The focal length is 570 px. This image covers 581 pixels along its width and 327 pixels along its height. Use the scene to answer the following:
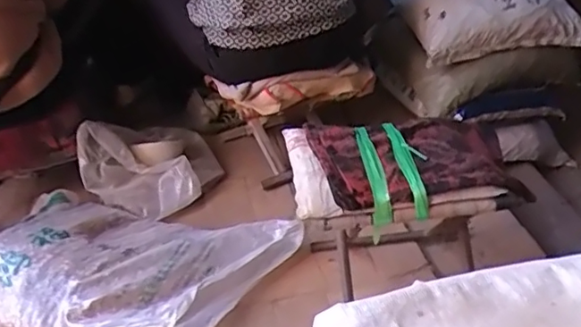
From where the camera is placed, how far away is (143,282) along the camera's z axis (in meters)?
1.152

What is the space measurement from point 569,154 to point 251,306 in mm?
1365

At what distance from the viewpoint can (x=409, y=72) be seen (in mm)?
1795

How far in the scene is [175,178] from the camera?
1.449 metres

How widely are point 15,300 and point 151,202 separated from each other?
0.401 metres

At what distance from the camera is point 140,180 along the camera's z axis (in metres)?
1.432

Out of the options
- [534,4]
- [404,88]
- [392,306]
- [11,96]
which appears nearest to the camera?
[392,306]

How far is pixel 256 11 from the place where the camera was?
1.400m

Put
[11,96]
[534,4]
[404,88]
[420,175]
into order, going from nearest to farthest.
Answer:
[420,175] → [11,96] → [534,4] → [404,88]

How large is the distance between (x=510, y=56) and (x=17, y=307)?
1.380 metres

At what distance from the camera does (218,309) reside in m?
1.157

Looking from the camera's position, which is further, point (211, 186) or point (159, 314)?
point (211, 186)

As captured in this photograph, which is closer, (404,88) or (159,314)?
(159,314)

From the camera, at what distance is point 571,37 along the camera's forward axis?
1681 mm

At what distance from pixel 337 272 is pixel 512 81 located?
780 millimetres

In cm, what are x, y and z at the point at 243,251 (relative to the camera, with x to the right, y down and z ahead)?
(-10.2, 19.1, 122.6)

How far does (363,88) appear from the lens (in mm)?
1547

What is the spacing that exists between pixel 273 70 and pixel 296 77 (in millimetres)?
120

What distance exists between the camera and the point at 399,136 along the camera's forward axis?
109.0 cm

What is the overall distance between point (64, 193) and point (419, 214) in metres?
0.866

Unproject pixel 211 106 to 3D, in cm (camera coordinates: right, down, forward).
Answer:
(-24.4, -17.5, 174.8)

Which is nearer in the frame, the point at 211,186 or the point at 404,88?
the point at 211,186

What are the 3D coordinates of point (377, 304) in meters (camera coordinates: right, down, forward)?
(0.095, 0.153, 0.614)
